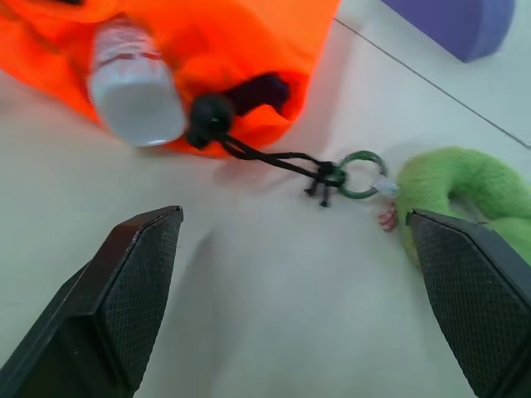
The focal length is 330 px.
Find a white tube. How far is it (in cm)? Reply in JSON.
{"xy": [136, 87], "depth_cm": 11.3}
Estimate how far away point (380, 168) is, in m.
0.161
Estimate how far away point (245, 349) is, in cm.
10.5
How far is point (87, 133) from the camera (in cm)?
14.1
